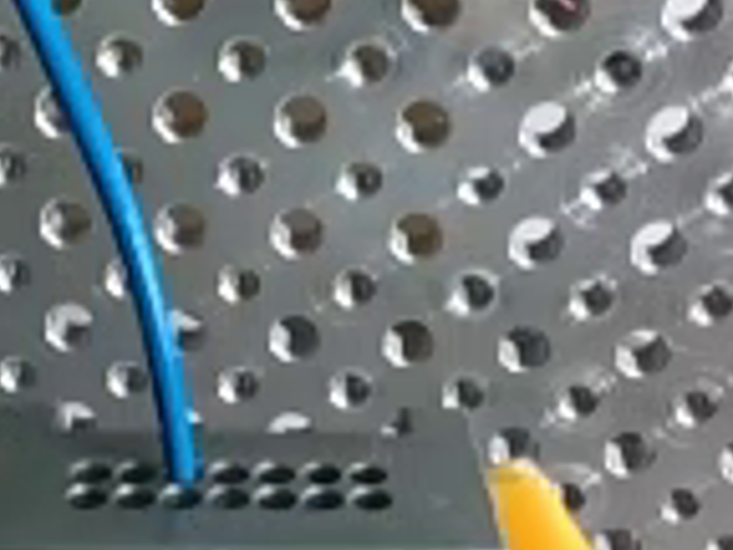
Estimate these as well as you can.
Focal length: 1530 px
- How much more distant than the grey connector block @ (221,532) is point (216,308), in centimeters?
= 14.2
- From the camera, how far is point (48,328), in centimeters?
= 26.9
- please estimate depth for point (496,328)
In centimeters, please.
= 26.9
